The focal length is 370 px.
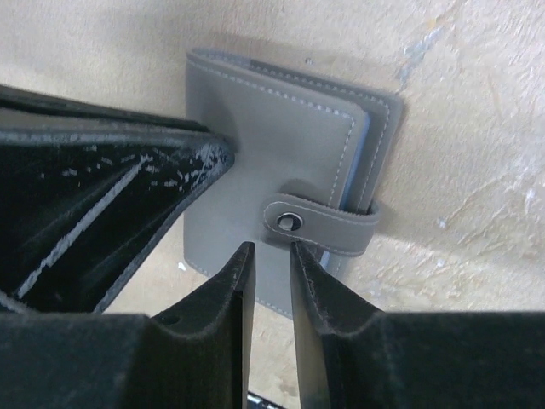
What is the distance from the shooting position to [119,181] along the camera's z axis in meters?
0.110

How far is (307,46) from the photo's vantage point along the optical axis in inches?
5.16

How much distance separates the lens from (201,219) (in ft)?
0.567

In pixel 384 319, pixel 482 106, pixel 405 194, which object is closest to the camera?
pixel 384 319

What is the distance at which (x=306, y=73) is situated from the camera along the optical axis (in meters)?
0.135

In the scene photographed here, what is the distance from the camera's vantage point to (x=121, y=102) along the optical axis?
0.577 feet

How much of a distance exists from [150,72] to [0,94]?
6.7 centimetres

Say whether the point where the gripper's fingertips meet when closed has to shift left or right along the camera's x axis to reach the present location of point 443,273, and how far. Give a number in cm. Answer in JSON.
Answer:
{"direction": "right", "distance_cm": 7.2}

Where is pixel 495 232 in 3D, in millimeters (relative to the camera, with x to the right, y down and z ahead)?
(84, 10, 137)

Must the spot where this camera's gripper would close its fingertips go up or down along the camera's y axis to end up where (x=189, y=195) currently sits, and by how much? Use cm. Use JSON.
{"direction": "up", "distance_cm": 2.1}

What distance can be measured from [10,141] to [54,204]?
0.024 m

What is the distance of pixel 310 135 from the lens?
126 mm

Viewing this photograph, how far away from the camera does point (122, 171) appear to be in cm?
11.1

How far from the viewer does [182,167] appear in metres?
0.124

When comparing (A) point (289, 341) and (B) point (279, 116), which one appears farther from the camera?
(A) point (289, 341)

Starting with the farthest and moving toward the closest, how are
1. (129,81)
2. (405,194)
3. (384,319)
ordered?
(129,81), (405,194), (384,319)

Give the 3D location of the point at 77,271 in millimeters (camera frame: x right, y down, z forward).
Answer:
(-59, 20, 112)

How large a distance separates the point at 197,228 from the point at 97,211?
7.3cm

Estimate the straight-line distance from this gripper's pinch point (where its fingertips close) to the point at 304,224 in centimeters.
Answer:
1.8

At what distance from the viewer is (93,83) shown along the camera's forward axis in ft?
0.578

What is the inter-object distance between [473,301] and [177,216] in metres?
0.127

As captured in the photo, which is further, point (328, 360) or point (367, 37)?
point (367, 37)

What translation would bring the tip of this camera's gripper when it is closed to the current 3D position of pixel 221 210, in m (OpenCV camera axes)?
(-0.022, -0.015, 0.013)

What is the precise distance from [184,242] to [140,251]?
2.78 inches

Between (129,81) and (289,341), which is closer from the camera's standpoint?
(129,81)

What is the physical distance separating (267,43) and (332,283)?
90mm

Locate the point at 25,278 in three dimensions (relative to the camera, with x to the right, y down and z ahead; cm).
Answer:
(-6.4, 1.9, 9.5)
